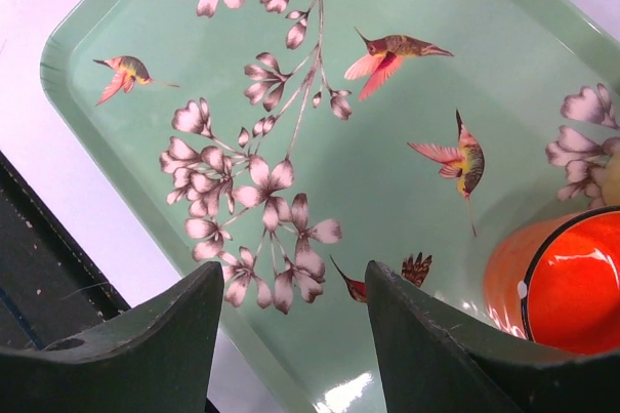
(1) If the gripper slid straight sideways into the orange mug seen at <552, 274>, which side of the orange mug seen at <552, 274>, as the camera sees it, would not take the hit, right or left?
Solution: right
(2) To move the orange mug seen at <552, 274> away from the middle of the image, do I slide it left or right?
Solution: right
